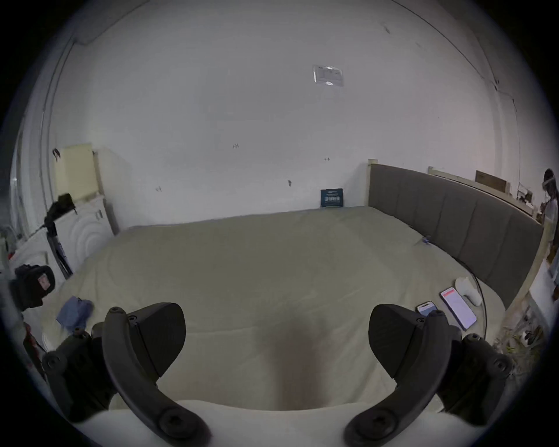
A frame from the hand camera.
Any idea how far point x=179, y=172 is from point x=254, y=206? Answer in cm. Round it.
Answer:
Just about 60 cm.
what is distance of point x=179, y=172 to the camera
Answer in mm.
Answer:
Somewhere near 978 mm.
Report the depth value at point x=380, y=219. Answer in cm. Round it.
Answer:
Depth: 81 cm.
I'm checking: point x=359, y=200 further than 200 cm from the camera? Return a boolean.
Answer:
false
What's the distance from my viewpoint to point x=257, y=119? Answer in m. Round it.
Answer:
Close to 0.91 m.
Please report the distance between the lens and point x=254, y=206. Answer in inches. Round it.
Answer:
About 45 in from the camera.
